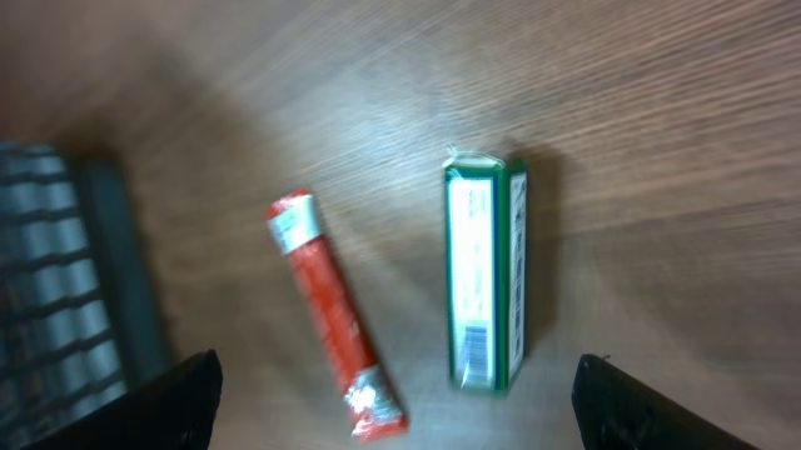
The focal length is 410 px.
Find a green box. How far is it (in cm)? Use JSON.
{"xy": [484, 180], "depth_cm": 14.8}
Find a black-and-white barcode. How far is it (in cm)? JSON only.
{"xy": [473, 345], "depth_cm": 15.9}
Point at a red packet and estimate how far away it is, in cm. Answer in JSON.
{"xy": [379, 420], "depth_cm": 23.4}
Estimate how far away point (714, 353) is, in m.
0.149
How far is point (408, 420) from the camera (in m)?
0.234
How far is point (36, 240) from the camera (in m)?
0.310
